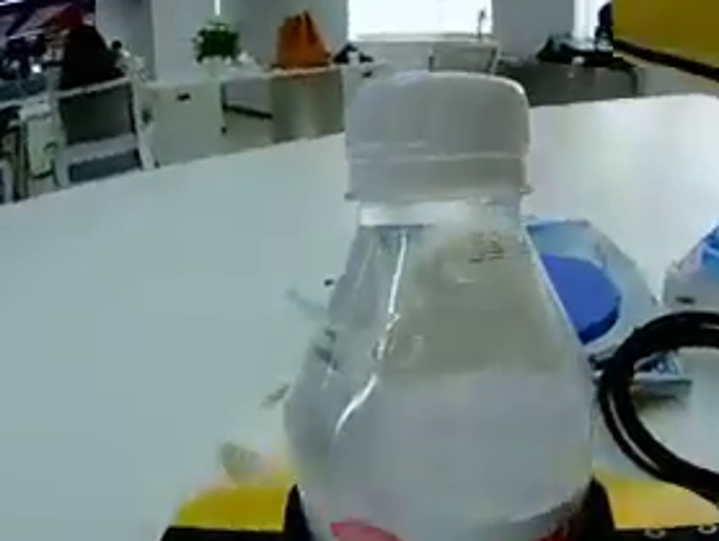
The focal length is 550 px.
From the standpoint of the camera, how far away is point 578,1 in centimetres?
223.8

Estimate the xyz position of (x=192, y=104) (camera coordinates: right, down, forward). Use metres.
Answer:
(-0.979, -0.909, 2.941)

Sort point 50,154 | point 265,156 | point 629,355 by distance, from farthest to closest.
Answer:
point 50,154, point 265,156, point 629,355

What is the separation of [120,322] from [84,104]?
2.206 meters

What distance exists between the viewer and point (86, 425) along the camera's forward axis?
0.294 m

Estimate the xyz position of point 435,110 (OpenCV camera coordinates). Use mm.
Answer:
(11, -24, 81)

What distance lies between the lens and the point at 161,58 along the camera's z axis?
444.5 centimetres

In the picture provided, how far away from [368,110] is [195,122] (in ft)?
10.340

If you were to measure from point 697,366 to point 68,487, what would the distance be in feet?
1.205

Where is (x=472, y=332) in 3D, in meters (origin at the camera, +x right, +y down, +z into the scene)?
(0.018, 0.010, 0.087)

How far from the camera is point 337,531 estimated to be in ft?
0.297

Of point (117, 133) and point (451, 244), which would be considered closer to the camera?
point (451, 244)

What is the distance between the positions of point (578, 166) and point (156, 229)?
56.9 centimetres

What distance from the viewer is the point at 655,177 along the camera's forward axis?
0.659 m

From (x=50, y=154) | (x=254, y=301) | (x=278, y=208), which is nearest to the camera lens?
(x=254, y=301)

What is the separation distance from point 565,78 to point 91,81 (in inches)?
79.99

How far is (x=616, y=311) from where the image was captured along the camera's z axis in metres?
0.325

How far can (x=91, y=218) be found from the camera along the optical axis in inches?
26.29

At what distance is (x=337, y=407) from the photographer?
0.091 meters

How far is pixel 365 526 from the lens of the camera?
87mm

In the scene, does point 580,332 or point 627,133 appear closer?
point 580,332

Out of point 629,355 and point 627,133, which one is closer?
point 629,355

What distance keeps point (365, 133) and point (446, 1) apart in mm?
3505
